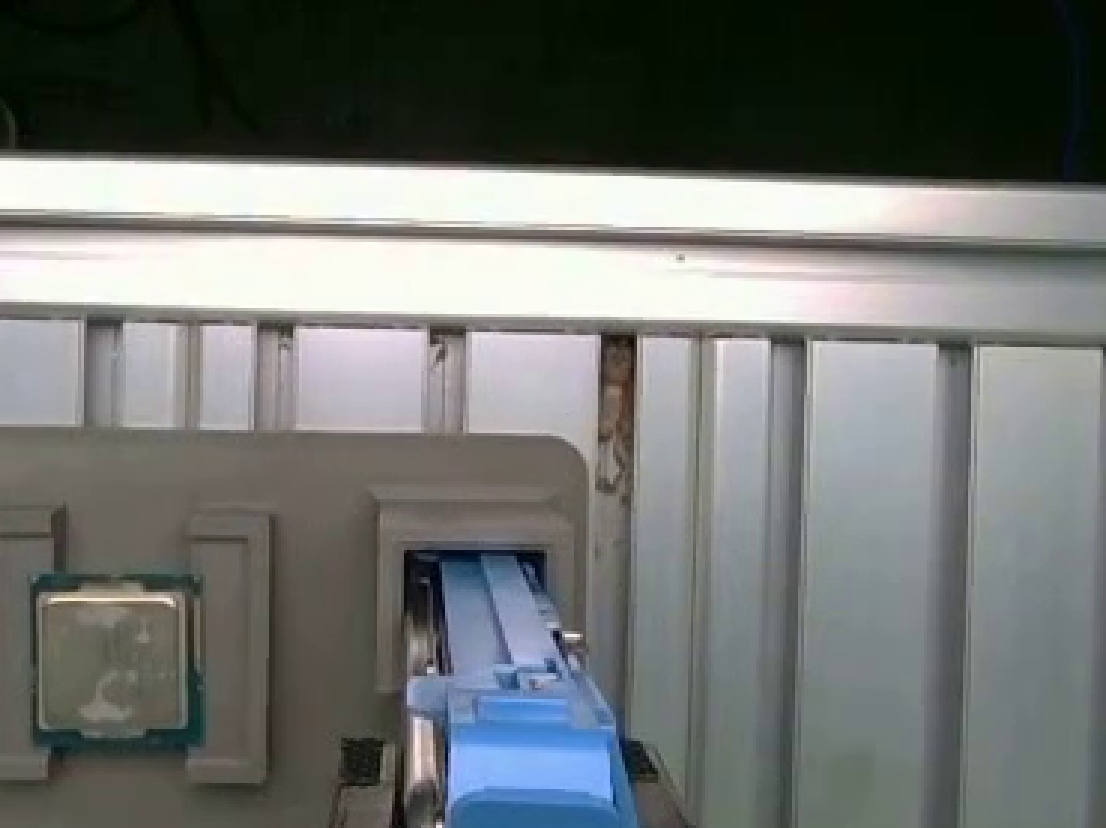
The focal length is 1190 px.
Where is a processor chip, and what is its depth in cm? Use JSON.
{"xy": [118, 683], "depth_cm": 25.3}
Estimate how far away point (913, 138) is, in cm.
113.2
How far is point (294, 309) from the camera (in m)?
0.275
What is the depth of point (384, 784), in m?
0.136
